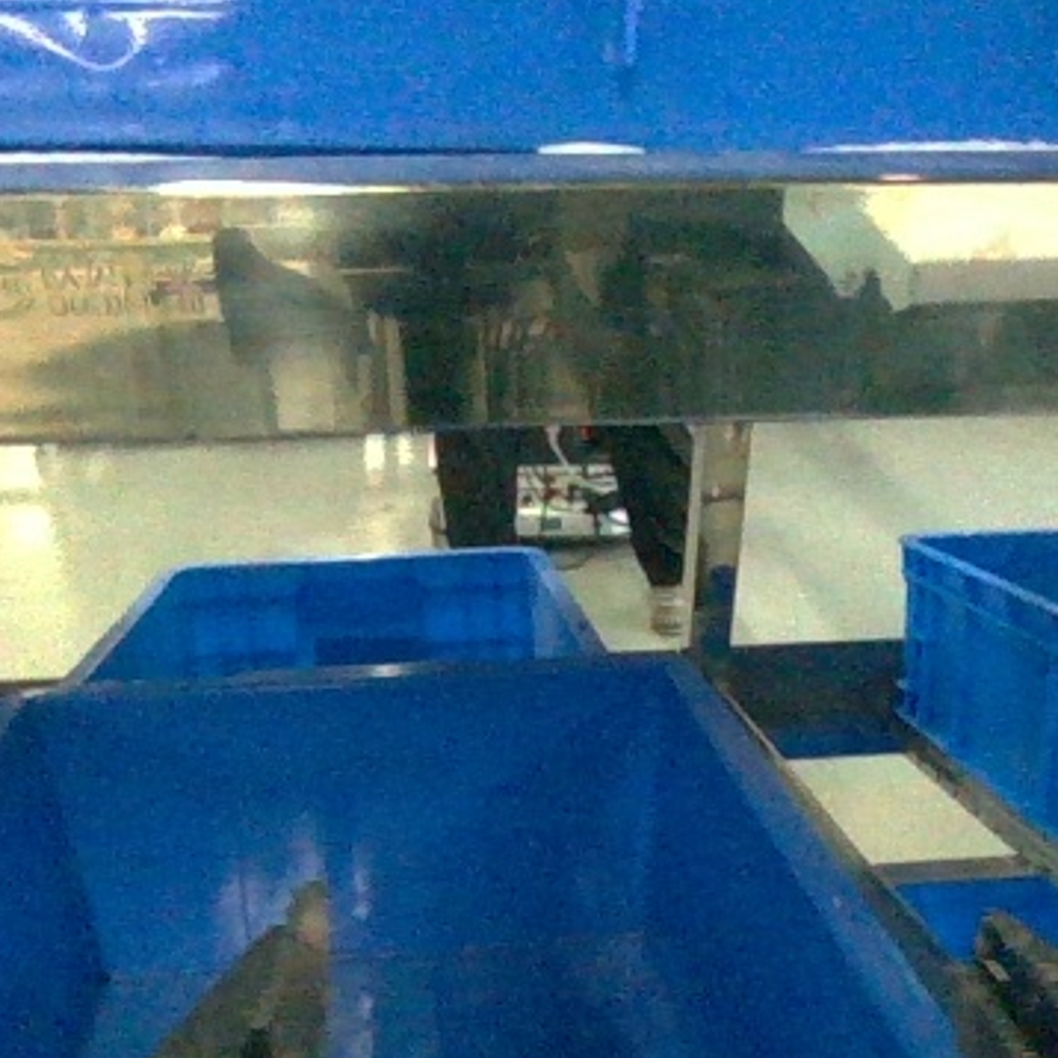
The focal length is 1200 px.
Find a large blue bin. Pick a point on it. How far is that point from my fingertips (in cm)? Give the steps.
Where the fingertips would meet: pixel (632, 976), depth ≈ 10.0 cm
Large blue bin: pixel (480, 604), depth ≈ 101.5 cm
Forward = object depth - fingertip depth = 101.5 - 10.0 = 91.5 cm
Right of the fingertips ≈ -5.0 cm
Down from the fingertips ≈ -10.9 cm
Total distance = √(forward² + right² + down²) = √(91.5² + (-5.0)² + (-10.9)²) = 92.3 cm
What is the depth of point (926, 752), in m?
1.042
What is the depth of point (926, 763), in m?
1.041
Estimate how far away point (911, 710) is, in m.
1.064
